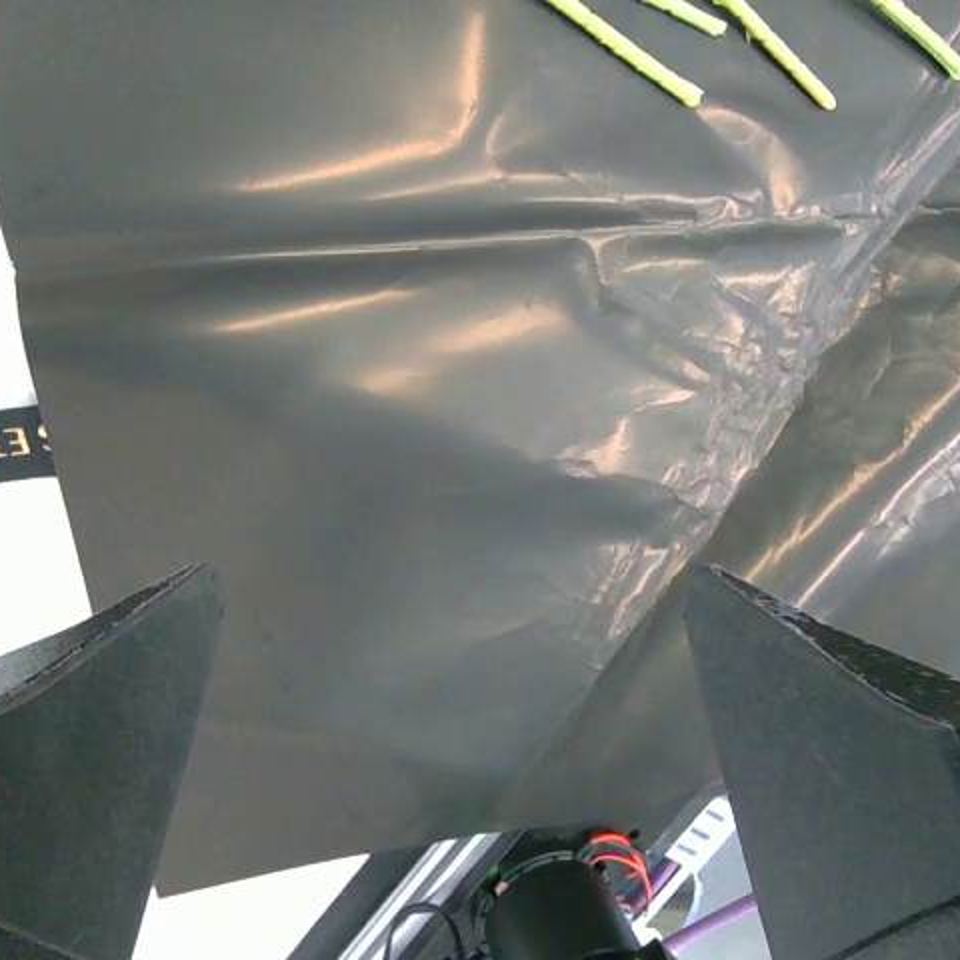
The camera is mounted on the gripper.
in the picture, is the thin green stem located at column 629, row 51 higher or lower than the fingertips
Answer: Higher
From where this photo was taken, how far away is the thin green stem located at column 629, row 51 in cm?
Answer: 26.0 centimeters
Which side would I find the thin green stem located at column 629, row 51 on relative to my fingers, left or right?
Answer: Right
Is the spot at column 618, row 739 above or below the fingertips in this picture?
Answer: Below
